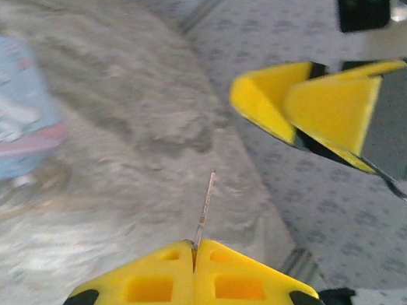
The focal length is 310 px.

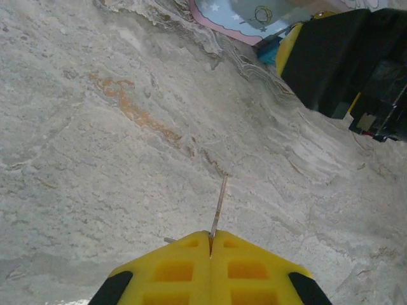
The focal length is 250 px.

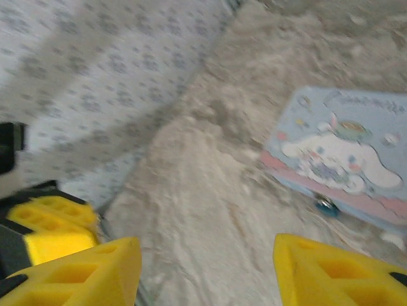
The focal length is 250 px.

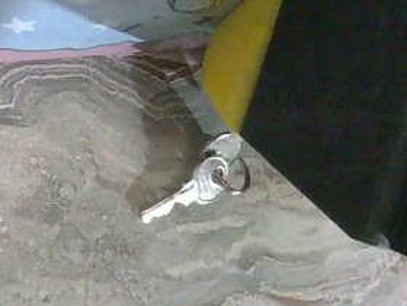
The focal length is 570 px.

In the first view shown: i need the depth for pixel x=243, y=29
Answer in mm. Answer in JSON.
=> {"result_mm": 857}
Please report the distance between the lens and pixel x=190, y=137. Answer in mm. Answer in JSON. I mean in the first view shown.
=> {"result_mm": 633}
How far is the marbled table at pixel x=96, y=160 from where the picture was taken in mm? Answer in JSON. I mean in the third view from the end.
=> {"result_mm": 150}
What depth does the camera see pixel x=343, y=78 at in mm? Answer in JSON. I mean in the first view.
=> {"result_mm": 142}
